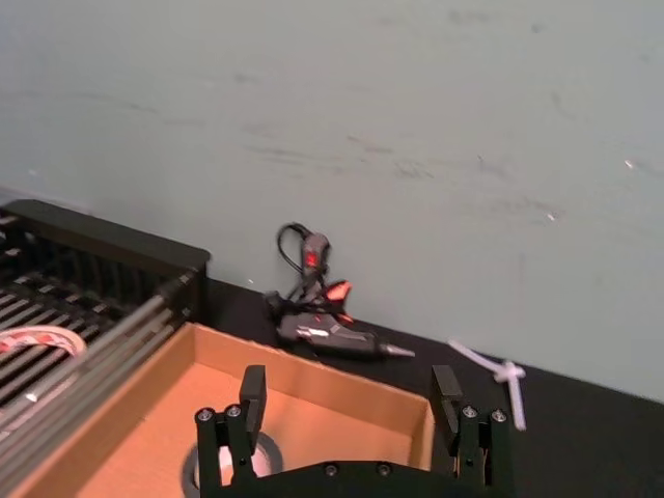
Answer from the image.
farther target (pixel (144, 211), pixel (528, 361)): pixel (144, 211)
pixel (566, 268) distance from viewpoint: 34 cm
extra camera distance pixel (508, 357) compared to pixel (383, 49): 8 cm
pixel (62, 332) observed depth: 33 cm
